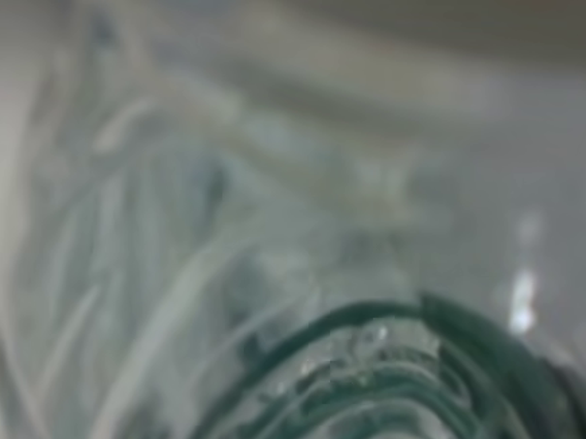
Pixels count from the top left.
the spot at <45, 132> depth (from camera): 0.242 m
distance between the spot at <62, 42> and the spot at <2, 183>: 0.043 m
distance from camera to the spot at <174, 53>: 0.261 m
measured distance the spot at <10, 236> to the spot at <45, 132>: 0.032 m
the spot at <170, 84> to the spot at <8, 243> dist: 0.069 m
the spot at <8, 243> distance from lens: 0.239 m
